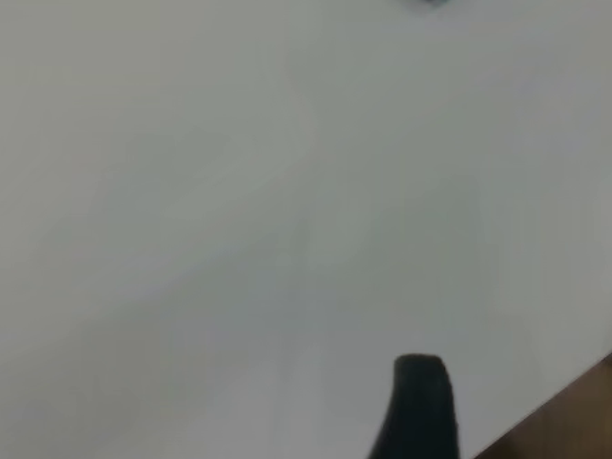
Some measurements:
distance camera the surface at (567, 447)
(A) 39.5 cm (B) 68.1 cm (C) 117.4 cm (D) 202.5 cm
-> (C) 117.4 cm
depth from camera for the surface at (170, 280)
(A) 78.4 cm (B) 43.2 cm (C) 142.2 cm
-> (B) 43.2 cm
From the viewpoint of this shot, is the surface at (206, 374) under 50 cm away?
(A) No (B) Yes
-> (B) Yes
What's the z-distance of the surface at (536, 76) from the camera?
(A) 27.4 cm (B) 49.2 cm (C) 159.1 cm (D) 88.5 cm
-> (B) 49.2 cm
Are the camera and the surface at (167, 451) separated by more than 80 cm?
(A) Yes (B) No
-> (B) No
